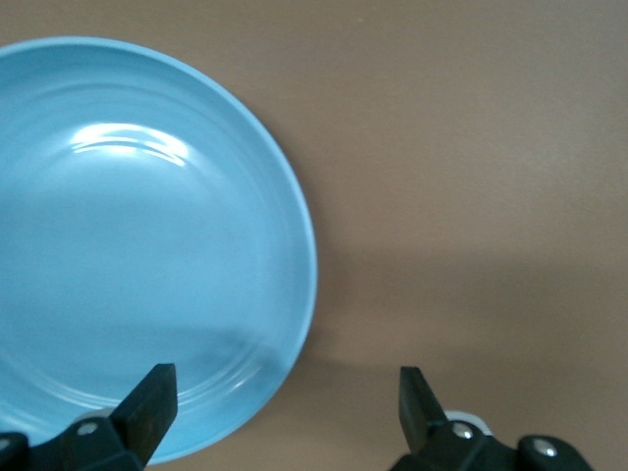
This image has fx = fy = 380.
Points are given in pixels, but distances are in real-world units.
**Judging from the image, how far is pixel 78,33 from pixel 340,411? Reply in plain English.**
The Euclidean distance from pixel 78,33 to pixel 340,411 measures 23 centimetres.

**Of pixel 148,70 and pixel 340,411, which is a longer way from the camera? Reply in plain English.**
Ranking pixel 148,70 and pixel 340,411 by depth, the farther comes out as pixel 340,411.

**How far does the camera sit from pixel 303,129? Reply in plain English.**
Seen from the camera, pixel 303,129 lies at a depth of 19 centimetres.

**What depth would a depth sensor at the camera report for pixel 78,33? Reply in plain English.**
From the viewpoint of this photo, pixel 78,33 is 18 centimetres away.

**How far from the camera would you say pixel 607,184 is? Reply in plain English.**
The distance from the camera to pixel 607,184 is 19 centimetres.

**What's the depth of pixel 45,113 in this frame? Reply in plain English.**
The image puts pixel 45,113 at a depth of 18 centimetres.

